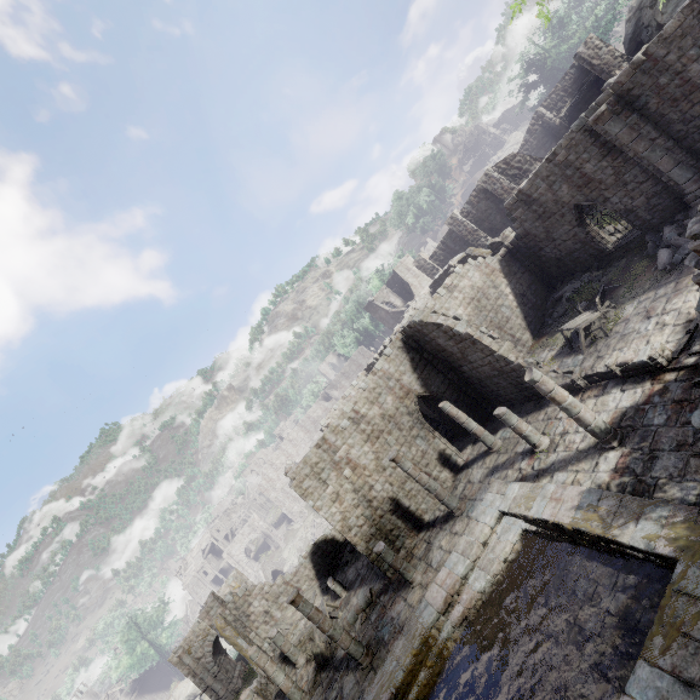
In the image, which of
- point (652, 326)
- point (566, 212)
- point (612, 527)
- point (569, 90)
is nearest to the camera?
point (612, 527)

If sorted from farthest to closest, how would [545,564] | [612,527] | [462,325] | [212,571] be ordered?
[212,571] → [462,325] → [545,564] → [612,527]

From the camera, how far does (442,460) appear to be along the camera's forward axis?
2122cm

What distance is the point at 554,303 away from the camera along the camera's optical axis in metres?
23.5

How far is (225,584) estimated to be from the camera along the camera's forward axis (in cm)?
3423

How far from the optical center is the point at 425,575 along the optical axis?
54.6ft

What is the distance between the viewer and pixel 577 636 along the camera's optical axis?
9554 mm

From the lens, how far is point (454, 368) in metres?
21.7

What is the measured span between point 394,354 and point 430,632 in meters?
12.8

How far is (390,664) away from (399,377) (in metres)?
12.5

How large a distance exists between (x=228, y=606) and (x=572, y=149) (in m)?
33.2

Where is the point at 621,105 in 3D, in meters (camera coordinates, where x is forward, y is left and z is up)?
(15.53, -11.03, 9.92)

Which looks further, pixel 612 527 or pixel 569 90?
pixel 569 90

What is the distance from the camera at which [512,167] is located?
30.1m

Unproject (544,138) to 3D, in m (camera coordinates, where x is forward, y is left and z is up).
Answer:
(35.89, -18.24, 19.87)

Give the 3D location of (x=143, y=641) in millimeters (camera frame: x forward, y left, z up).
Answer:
(61928, 32297, -45432)

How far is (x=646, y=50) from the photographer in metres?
14.0

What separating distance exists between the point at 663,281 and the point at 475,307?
931 cm

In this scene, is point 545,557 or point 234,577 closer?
point 545,557

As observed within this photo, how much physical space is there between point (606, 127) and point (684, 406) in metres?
12.2

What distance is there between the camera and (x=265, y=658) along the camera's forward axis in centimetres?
1822

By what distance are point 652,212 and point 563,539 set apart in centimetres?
1587

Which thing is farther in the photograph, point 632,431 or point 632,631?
point 632,431
